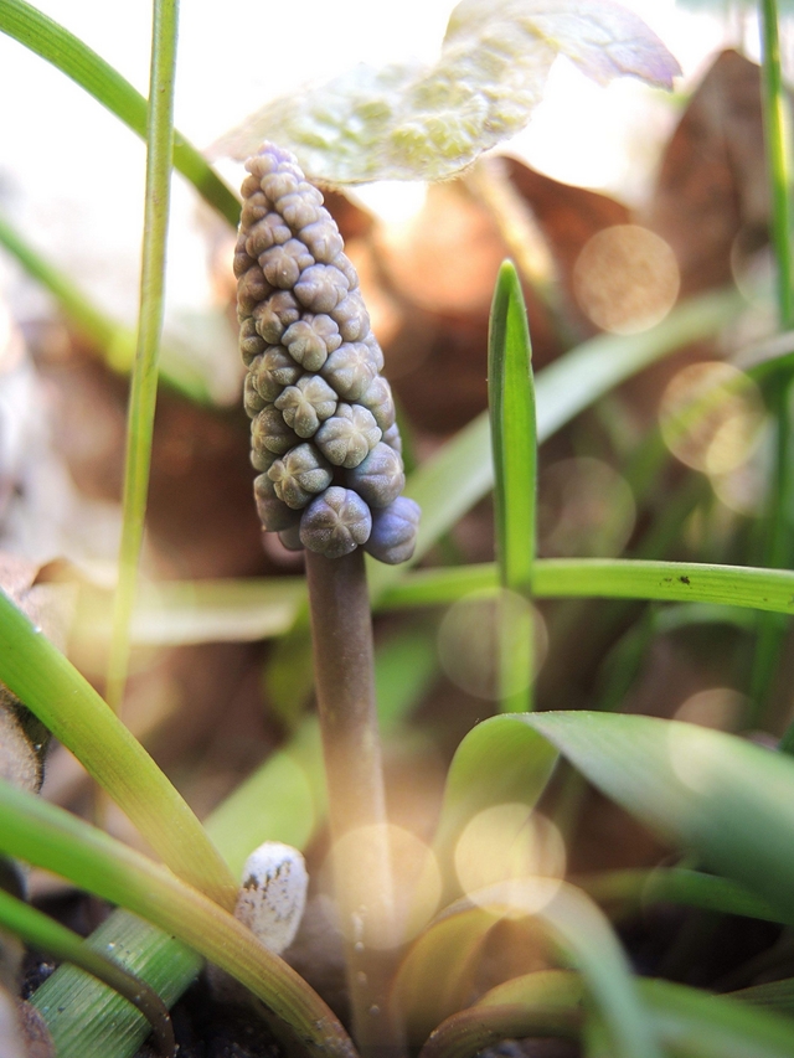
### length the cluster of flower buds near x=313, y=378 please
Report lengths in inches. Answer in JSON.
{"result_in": 1.1}

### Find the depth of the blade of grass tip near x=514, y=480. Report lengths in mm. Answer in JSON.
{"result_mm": 100}

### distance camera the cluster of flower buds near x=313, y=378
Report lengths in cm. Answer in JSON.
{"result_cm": 8.6}

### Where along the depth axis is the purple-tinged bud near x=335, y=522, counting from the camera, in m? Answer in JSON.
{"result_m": 0.088}

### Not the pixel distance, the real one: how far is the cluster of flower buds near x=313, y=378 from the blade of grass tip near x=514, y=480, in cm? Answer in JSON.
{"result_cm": 2.1}

